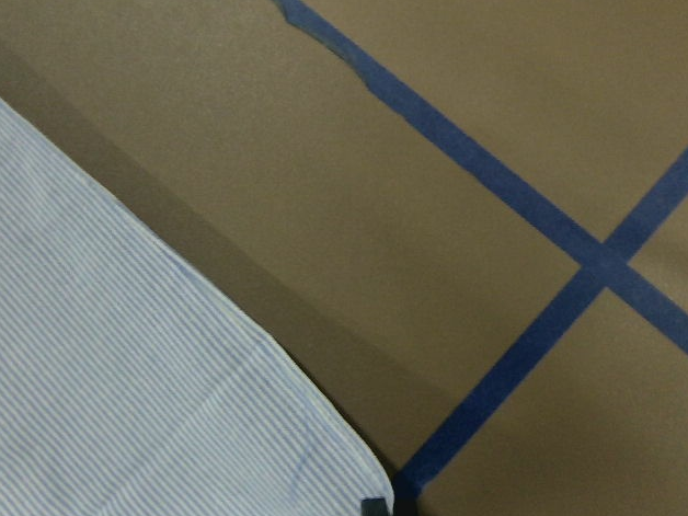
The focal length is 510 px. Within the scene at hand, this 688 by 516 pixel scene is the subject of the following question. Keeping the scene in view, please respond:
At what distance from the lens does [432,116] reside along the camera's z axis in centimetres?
18.1

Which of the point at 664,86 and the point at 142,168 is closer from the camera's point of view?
the point at 664,86

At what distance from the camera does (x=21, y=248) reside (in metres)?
0.197

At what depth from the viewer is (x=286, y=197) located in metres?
0.185

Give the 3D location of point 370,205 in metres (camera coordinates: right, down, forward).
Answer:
(0.010, -0.019, 0.181)

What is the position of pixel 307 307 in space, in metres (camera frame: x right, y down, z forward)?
(-0.013, 0.018, 0.181)

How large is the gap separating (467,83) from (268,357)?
120mm

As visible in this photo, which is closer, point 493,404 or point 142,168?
point 493,404

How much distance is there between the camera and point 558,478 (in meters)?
0.165

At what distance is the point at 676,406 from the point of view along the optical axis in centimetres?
16.2

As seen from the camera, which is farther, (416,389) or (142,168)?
(142,168)

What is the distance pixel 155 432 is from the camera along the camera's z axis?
180mm

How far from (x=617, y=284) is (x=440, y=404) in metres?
0.071

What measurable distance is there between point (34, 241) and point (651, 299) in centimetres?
22.4

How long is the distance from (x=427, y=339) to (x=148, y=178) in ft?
0.395

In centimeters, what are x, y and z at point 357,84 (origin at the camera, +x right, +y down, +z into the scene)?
(0.5, -6.3, 18.5)

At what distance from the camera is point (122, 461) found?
0.591 feet

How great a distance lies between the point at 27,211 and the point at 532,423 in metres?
0.201

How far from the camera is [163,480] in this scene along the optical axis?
17.7 cm

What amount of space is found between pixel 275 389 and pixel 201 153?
0.300ft

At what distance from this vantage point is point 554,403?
0.167 metres
